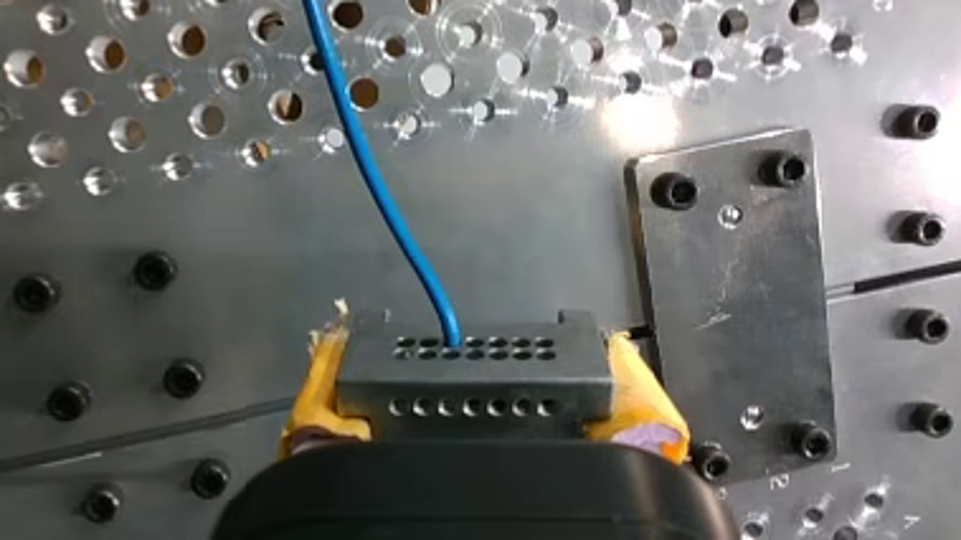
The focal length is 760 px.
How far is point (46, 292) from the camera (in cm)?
19.6
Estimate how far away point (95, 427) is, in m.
0.21
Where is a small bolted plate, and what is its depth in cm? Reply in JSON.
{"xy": [728, 252], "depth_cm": 21.3}
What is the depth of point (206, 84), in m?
0.19
